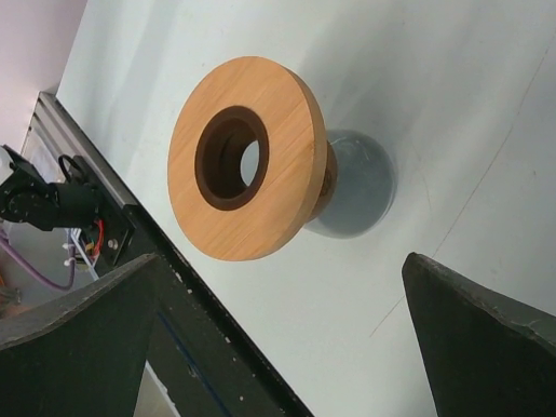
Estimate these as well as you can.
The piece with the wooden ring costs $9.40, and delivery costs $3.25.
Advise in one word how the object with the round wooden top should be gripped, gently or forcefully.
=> Gently
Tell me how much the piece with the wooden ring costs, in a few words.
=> $9.40
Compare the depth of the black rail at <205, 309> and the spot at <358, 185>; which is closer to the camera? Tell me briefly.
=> The spot at <358, 185> is closest.
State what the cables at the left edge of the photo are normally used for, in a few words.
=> Carrying power or data
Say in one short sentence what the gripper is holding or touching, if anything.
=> The gripper isn't holding or touching anything.
